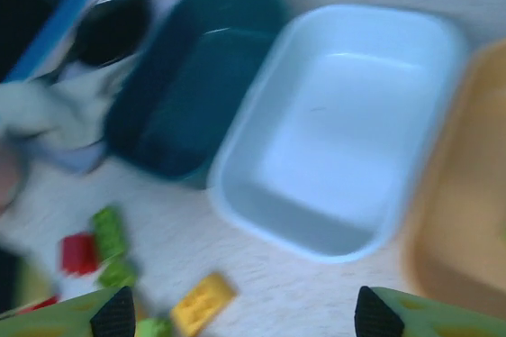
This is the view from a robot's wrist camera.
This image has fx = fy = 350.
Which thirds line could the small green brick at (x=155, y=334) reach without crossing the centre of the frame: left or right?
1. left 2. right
1. left
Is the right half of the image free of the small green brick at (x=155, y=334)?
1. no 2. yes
2. yes
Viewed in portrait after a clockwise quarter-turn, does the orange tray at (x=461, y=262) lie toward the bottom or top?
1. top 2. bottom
2. bottom
